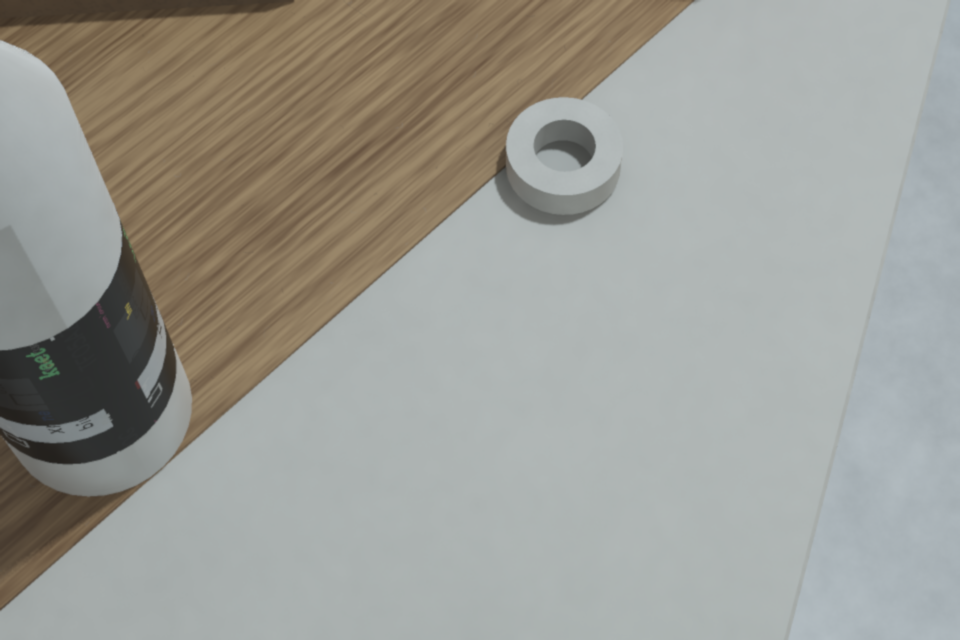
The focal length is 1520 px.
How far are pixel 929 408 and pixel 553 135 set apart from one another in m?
0.93

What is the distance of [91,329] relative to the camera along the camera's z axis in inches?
23.40

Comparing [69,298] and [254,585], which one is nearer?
[69,298]

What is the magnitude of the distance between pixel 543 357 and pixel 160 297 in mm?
194

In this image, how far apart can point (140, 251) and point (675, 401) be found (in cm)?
28.0

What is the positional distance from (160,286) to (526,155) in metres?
0.20

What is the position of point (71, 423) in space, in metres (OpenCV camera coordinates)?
(-0.172, 0.044, 0.643)

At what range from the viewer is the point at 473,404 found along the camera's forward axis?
0.74 m

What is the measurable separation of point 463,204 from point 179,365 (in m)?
0.17

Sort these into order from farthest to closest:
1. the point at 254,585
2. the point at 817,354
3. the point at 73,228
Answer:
the point at 817,354, the point at 254,585, the point at 73,228

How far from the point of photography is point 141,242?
30.65 inches

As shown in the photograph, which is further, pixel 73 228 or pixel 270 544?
pixel 270 544

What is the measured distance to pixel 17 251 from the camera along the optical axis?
52.7cm

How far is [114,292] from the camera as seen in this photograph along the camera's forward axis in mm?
597

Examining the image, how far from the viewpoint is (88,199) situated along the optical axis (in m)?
0.55

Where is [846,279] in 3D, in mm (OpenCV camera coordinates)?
(185, -20, 767)

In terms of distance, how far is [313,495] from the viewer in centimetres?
71.7

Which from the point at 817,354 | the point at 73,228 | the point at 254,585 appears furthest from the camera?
the point at 817,354

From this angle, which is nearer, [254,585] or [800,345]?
[254,585]

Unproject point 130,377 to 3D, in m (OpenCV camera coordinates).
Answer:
(-0.148, 0.024, 0.644)

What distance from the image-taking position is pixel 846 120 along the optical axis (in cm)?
81.2

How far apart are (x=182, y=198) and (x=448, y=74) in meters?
0.16

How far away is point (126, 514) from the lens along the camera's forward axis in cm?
71.4
